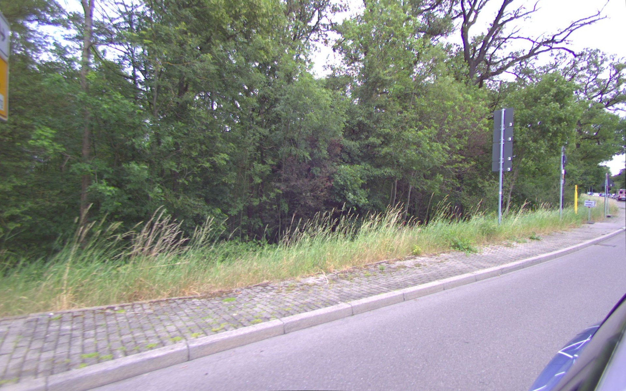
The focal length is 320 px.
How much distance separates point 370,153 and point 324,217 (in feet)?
11.7

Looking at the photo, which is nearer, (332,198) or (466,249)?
(466,249)

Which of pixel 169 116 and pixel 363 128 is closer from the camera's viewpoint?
pixel 169 116

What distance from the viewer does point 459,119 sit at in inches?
643

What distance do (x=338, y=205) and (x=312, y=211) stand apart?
2.59 metres

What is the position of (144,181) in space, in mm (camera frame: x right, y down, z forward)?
(-4742, -271, 9333)

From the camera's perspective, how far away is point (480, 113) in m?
16.4

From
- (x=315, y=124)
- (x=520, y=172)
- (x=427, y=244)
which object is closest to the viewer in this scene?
(x=427, y=244)

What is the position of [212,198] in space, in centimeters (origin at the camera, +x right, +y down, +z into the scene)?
(-333, 21, 1121)

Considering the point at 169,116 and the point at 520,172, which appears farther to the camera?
the point at 520,172

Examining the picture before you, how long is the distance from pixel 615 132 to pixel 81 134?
5337cm

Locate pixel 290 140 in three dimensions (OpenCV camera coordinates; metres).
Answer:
(-0.67, -1.88, 12.32)

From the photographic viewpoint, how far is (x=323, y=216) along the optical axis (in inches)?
564

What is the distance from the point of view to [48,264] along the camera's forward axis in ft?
26.5

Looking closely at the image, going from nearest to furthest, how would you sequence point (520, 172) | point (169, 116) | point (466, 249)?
1. point (466, 249)
2. point (169, 116)
3. point (520, 172)

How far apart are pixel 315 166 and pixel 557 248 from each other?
8.48 m

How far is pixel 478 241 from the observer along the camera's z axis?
9120 mm

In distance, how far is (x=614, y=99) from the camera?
40.8 metres

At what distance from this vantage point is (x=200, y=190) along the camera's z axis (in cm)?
1085

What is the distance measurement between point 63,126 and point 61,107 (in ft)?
9.11

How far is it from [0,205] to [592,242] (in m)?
16.1

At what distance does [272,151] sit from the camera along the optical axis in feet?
46.3

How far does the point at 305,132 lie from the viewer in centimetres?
1437
